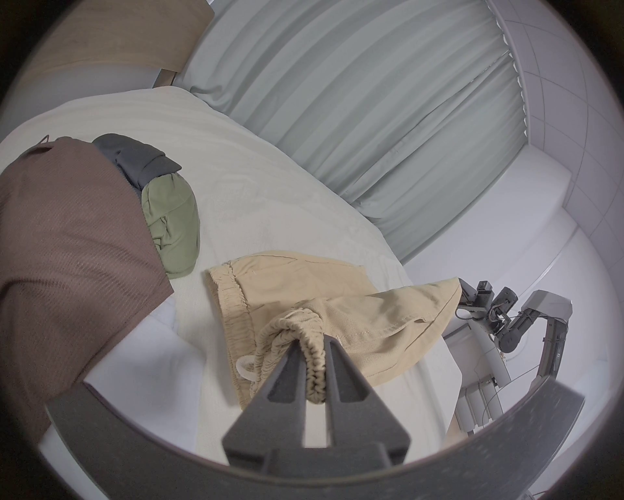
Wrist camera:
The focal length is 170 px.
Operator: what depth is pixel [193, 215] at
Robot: 19.0 centimeters
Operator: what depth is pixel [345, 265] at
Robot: 45.6 centimeters
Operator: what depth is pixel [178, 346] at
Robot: 10.4 centimeters
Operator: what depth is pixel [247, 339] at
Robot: 15.1 centimeters
